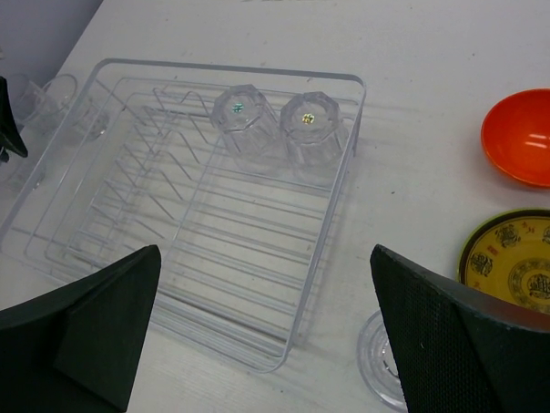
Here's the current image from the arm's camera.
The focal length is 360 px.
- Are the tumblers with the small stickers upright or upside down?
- They are upside down.
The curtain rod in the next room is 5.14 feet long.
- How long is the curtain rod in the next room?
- It is 5.14 feet long.
- Would you need to slide right to line up with the yellow-patterned olive plate at [514, 263]?
- yes
- how far in front of the tool tip is the yellow-patterned olive plate at [514, 263], along the approach
- about 9.6 cm
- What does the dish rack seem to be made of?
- It seems to be made of coated wire.
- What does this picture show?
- A gripper's two dark fingers reach over a white surface with a dish rack holding two clear glasses, and other dishes around it.
